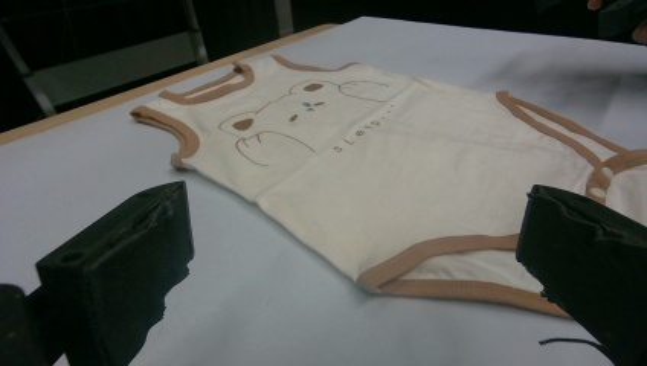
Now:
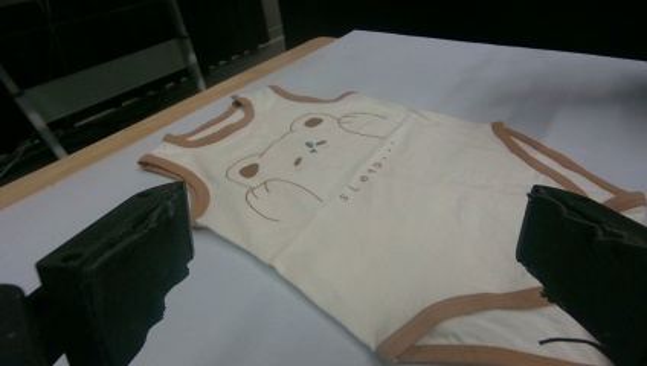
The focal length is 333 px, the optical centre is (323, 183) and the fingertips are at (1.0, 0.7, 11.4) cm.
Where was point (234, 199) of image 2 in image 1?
[224, 146]
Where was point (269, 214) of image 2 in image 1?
[258, 160]
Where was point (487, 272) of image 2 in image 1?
[484, 217]
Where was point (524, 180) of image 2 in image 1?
[528, 140]
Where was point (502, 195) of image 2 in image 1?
[504, 151]
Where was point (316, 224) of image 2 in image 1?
[306, 170]
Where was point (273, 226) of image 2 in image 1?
[262, 170]
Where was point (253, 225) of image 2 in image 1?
[240, 168]
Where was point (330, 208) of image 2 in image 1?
[322, 157]
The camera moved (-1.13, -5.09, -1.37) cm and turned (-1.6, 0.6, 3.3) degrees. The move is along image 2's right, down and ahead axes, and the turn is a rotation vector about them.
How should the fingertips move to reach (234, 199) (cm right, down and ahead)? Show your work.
In image 1: (224, 146)
Lens distortion: small
Corrected for the turn = (224, 146) rotated by (1.6, -0.6, -3.3) degrees = (218, 142)
Parallax in y = 142 - 199 = -57 px
Pixels from centre = 142 - 183 = -41 px
Depth = (focal length × move down - pixels from centre × move ahead) / parallax = (333 × (-5.09) - (-41) × (-1.37)) / (-57) = (-1694.97 - 56.17) / (-57) = -1751.14 / (-57) = 30.7 cm
Right of the camera = (x - centre x) × depth / focal length = (234 - 323) × 30.7 / 333 = -8.2 cm
Down from the camera = (y - centre y) × depth / focal length = (199 - 183) × 30.7 / 333 = 1.5 cm
From the fingertips = (right, down, depth) - fingertips = (-8.2, 1.5, 30.7) - (1.0, 0.7, 11.4) = (-9.2, 0.8, 19.3) cm
Between the fingers? no
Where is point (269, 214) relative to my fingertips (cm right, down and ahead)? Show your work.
In image 1: (258, 160)
Lens distortion: small
Corrected for the turn = (258, 160) rotated by (1.6, -0.6, -3.3) degrees = (253, 154)
Parallax in y = 154 - 214 = -60 px
Pixels from centre = 154 - 183 = -29 px
Depth = (focal length × move down - pixels from centre × move ahead) / parallax = (333 × (-5.09) - (-29) × (-1.37)) / (-60) = (-1694.97 - 39.73) / (-60) = -1734.7 / (-60) = 28.9 cm
Right of the camera = (x - centre x) × depth / focal length = (269 - 323) × 28.9 / 333 = -4.7 cm
Down from the camera = (y - centre y) × depth / focal length = (214 - 183) × 28.9 / 333 = 2.7 cm
From the fingertips = (right, down, depth) - fingertips = (-4.7, 2.7, 28.9) - (1.0, 0.7, 11.4) = (-5.7, 2.0, 17.5) cm
Between the fingers? no
